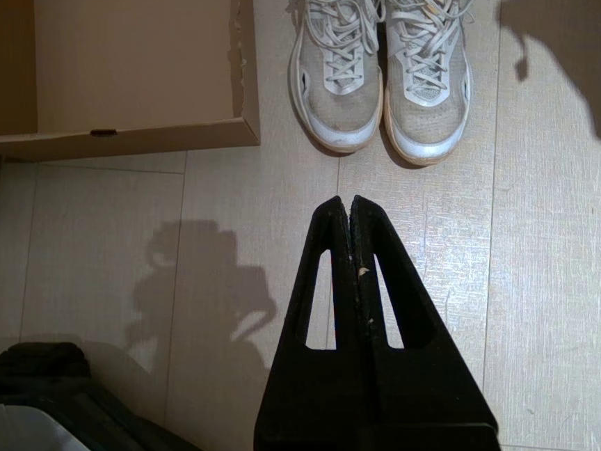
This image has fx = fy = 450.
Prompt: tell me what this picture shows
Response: it's a view down past a black gripper at a pale floor, with a pair of worn light sneakers and an open cardboard box at the top.

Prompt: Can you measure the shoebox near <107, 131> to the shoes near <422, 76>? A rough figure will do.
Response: approximately 0.37 m

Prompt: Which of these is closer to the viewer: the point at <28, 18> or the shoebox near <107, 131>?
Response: the shoebox near <107, 131>

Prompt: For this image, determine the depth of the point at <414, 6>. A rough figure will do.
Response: approximately 0.51 m

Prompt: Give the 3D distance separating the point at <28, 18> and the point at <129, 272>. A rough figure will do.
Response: approximately 0.37 m

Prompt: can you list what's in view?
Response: a pair of light sneakers, an open cardboard box, a black gripper, a dark object in the bottom left corner and a pale floor with shadows on it.

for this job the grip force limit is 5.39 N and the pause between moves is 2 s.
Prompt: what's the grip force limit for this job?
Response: 5.39 N

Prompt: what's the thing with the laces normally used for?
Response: it's worn on the foot for walking or exercise.

